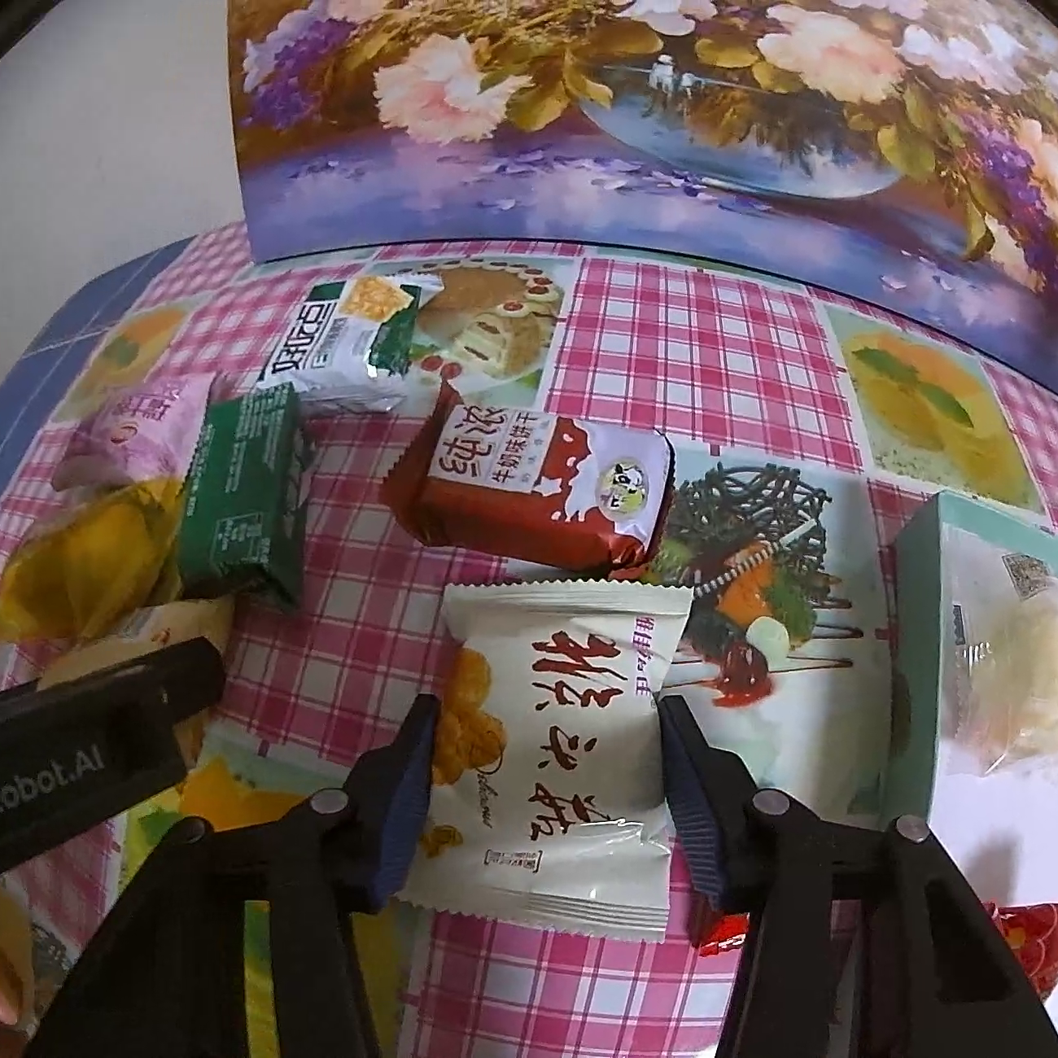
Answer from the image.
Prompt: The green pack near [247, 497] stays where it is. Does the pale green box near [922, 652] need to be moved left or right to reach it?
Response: left

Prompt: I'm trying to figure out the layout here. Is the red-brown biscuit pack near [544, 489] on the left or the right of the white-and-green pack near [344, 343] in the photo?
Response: right

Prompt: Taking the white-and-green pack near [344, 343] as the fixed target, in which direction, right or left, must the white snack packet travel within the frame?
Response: left

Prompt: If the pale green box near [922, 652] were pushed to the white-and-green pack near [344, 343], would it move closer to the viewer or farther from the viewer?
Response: farther

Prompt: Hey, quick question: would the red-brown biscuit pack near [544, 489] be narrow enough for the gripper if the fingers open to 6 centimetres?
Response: yes

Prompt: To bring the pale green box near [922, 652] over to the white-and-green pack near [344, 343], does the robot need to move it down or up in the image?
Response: up

